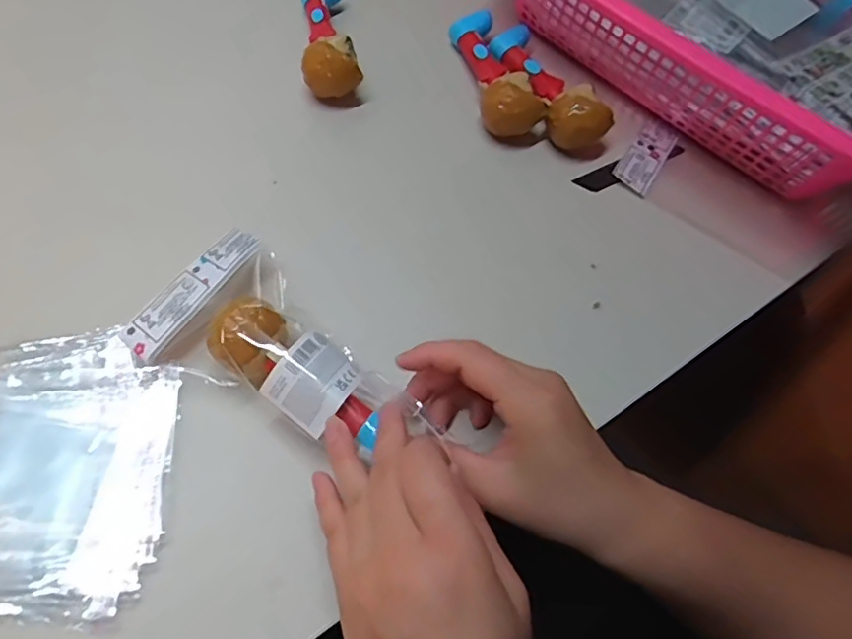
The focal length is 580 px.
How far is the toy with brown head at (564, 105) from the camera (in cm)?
46.2
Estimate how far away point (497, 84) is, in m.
0.447
